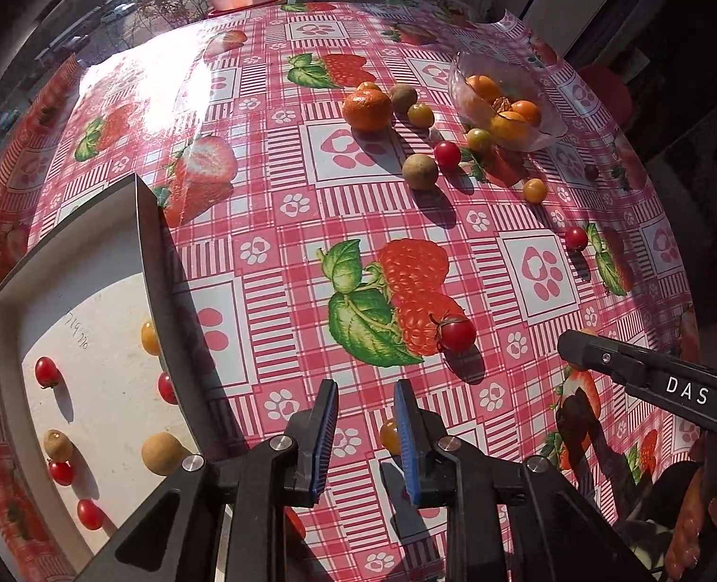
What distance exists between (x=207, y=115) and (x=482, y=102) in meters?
0.231

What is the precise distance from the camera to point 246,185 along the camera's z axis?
18.5 cm

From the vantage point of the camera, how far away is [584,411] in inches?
6.77

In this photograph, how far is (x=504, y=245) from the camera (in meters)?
0.198

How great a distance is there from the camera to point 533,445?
0.526 ft

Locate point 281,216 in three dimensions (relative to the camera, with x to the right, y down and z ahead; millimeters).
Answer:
(-50, -49, 181)

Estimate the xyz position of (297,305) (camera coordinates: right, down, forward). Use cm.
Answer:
(-3.6, 0.8, 16.7)

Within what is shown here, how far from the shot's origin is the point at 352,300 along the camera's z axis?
0.564ft

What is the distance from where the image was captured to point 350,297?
0.172 meters

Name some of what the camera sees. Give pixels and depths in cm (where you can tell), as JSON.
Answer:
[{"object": "tray wall", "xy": [162, 297], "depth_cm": 14.0}, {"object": "glass bowl", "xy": [548, 132]}]

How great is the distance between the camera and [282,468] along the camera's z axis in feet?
0.212

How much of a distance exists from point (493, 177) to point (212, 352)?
0.249 meters

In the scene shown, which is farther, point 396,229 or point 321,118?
point 321,118

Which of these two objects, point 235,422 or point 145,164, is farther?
point 145,164

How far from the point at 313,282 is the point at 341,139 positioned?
11.9 cm

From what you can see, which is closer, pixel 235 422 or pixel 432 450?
pixel 432 450

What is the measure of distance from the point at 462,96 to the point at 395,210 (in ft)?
0.429

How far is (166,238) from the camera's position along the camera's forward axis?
0.167 m
